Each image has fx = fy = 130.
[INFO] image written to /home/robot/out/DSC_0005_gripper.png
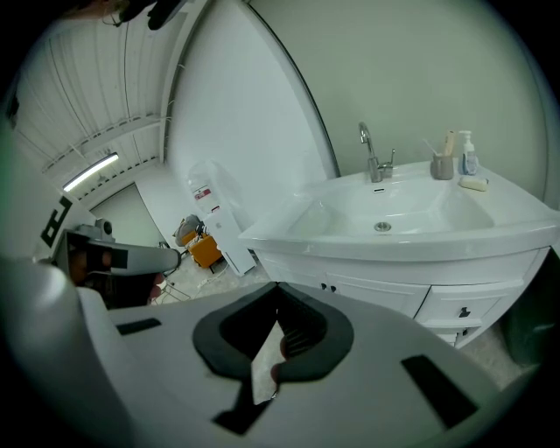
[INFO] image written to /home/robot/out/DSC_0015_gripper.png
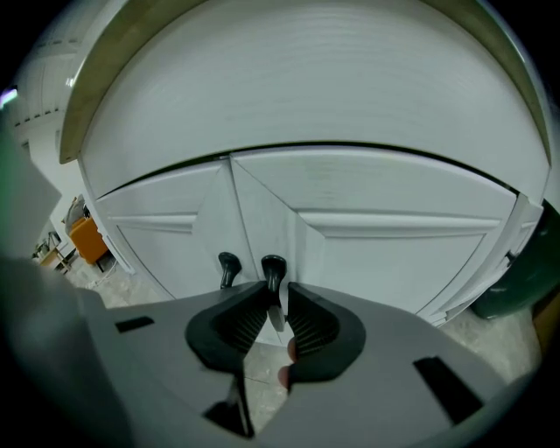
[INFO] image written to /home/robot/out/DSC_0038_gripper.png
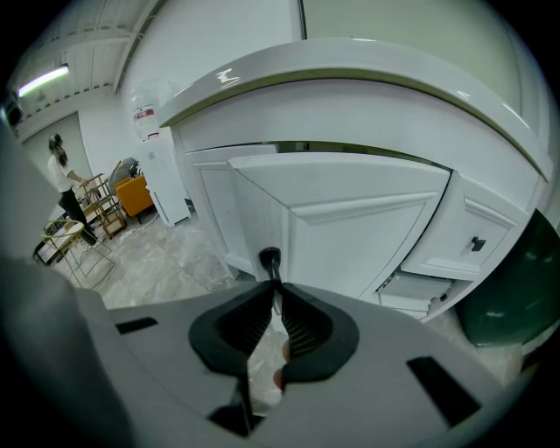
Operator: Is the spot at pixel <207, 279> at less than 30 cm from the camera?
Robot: No
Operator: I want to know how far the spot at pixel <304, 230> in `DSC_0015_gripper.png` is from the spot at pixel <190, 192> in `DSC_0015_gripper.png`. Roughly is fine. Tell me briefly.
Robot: It's about 8 cm.
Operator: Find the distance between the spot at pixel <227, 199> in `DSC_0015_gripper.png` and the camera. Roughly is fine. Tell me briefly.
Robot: About 7 cm from the camera.
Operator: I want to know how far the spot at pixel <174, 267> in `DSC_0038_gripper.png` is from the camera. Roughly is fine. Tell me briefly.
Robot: It's 76 cm away.
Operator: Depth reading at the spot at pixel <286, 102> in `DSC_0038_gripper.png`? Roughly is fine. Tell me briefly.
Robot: About 16 cm from the camera.
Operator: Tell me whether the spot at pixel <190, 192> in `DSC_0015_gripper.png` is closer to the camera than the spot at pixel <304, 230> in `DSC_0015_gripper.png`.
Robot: Yes
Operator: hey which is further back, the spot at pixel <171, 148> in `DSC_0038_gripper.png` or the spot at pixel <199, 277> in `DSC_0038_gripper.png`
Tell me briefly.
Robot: It's the spot at pixel <171, 148> in `DSC_0038_gripper.png`.
